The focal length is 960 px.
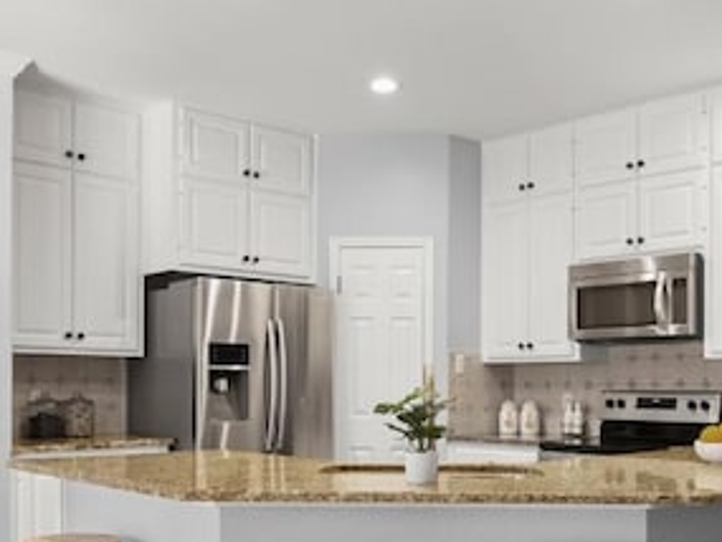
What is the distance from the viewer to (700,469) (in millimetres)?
3154

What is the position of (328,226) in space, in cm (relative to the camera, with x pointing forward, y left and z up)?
(564, 19, 25)

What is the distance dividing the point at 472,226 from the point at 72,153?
2252 millimetres

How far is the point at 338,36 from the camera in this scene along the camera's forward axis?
417 centimetres

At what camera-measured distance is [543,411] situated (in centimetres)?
567

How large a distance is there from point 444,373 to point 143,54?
2349mm

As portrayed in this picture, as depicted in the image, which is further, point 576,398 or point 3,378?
point 576,398

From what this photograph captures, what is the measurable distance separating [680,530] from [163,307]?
3162 millimetres

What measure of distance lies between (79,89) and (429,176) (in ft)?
6.40

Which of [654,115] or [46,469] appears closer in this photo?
[46,469]

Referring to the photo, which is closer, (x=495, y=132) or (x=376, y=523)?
(x=376, y=523)

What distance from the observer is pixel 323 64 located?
14.9ft

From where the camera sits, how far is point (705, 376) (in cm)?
493

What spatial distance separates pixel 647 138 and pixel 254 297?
2.21 meters

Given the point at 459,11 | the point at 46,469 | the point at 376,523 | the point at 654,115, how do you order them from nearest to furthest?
the point at 376,523 < the point at 46,469 < the point at 459,11 < the point at 654,115

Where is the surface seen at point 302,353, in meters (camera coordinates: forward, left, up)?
(5.32, 0.32, -0.47)

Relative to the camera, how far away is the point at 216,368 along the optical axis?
194 inches

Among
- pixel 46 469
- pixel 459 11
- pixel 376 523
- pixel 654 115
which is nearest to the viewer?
pixel 376 523

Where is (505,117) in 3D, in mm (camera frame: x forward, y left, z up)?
(5290, -792, 823)

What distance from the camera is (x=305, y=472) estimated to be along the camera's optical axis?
299cm

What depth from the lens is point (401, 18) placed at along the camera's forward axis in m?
3.97

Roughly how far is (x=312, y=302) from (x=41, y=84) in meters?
1.76

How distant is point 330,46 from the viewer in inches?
169
